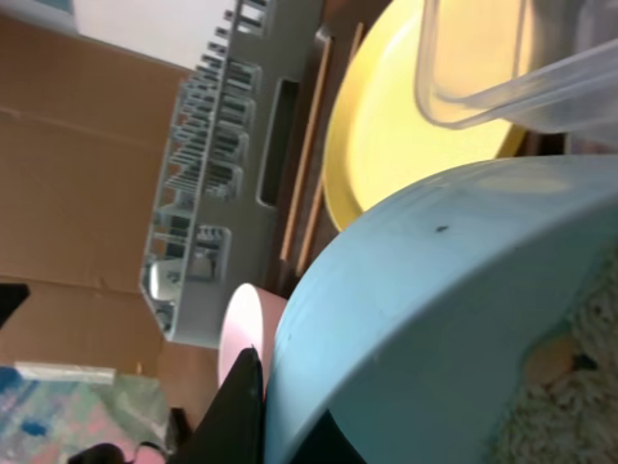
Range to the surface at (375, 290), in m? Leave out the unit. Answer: 0.068
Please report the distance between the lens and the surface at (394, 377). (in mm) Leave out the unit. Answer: 108
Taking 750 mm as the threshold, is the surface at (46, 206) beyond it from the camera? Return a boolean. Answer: True
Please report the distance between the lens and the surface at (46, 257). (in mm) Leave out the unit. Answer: 949
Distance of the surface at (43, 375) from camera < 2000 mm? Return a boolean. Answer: True
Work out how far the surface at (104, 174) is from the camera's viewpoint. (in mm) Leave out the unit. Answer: 997
